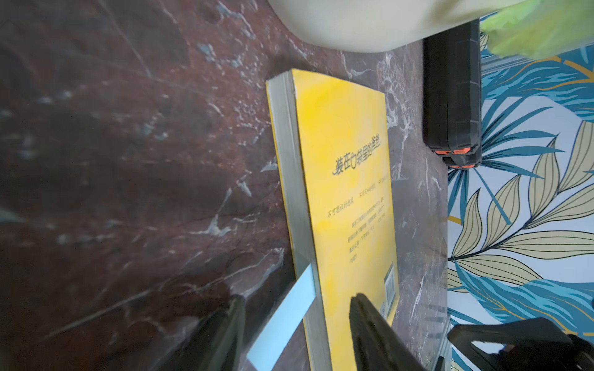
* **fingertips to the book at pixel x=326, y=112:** 9 cm.
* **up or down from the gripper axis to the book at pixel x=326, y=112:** Up.
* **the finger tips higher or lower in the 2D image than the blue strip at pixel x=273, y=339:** Higher.
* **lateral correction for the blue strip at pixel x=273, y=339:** Left.
